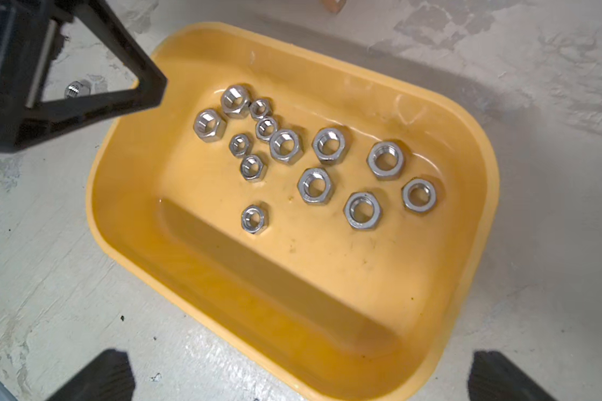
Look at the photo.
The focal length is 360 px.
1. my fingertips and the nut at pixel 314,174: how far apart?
The gap from the gripper tips to the nut at pixel 314,174 is around 0.181 metres.
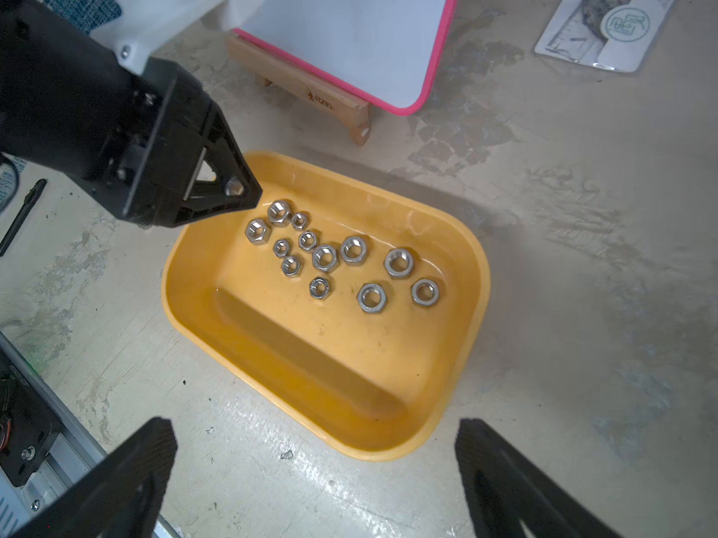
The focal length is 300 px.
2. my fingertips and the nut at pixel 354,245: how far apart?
The gap from the gripper tips to the nut at pixel 354,245 is around 0.212 metres.
